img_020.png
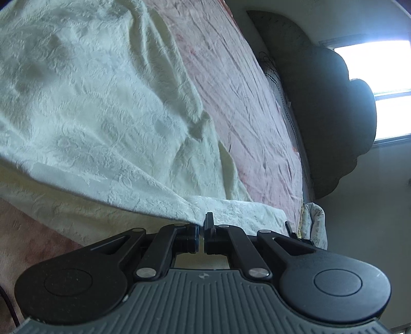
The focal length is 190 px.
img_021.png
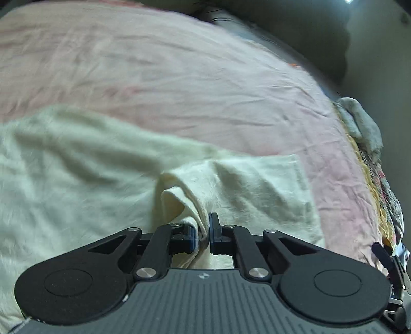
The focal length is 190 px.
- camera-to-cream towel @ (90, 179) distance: 13.5 cm
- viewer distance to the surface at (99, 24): 24.0 cm
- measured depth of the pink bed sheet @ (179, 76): 26.0 cm
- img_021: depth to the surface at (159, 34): 30.0 cm
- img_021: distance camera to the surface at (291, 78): 51.1 cm
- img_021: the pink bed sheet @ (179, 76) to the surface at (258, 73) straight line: 24.0 cm
